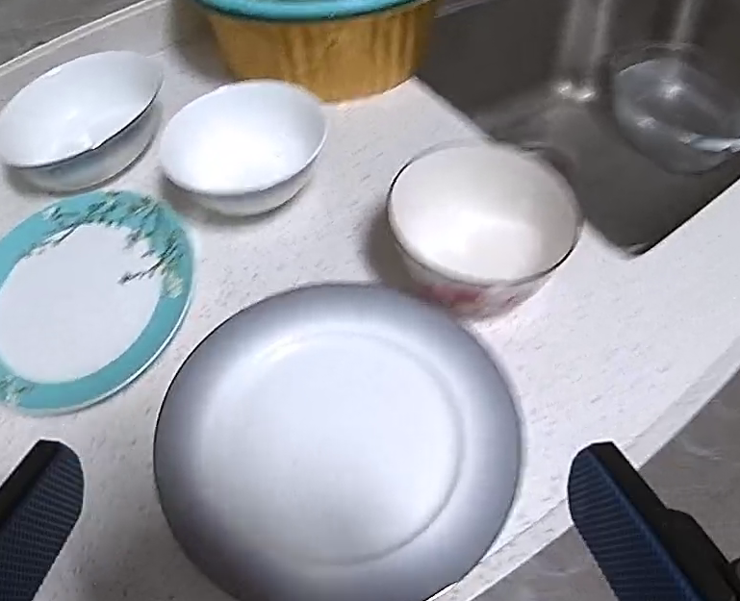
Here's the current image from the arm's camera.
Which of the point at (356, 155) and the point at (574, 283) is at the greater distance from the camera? point at (356, 155)
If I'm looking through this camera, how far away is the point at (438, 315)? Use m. 0.384
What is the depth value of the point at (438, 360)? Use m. 0.371
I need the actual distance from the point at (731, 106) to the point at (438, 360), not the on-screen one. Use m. 0.793
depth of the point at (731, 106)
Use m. 0.808
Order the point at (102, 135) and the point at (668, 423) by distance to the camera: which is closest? point at (668, 423)
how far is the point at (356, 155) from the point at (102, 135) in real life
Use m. 0.250
